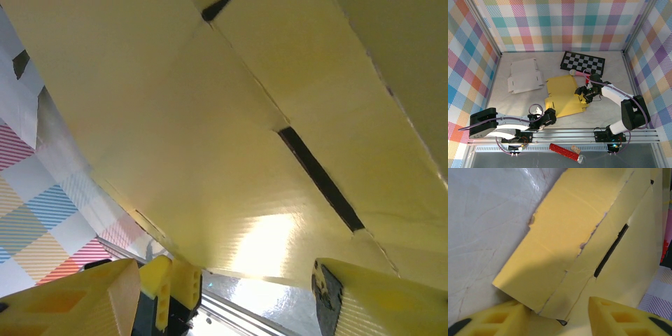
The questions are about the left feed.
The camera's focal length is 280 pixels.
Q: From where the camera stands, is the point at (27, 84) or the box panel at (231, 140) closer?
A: The box panel at (231, 140)
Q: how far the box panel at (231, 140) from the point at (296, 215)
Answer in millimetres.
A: About 50 millimetres
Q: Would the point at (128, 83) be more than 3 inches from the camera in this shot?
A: Yes
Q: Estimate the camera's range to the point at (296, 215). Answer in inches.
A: About 5.4 inches
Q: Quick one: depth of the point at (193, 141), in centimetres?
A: About 14.3 centimetres
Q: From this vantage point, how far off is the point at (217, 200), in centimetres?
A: About 16.9 centimetres
